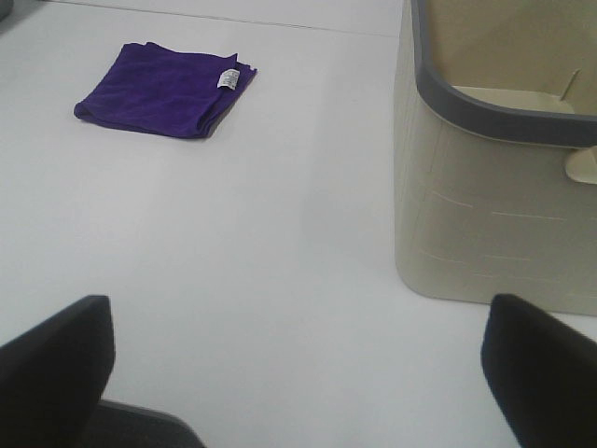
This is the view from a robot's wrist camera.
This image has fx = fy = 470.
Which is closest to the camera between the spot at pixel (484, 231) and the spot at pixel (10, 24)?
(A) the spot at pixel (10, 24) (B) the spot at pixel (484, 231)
(B) the spot at pixel (484, 231)

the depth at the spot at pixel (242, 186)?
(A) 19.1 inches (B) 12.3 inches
(A) 19.1 inches

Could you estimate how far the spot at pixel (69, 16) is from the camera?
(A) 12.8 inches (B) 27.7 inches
(B) 27.7 inches

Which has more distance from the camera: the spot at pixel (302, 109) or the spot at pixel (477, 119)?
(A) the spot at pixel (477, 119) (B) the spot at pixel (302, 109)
(B) the spot at pixel (302, 109)

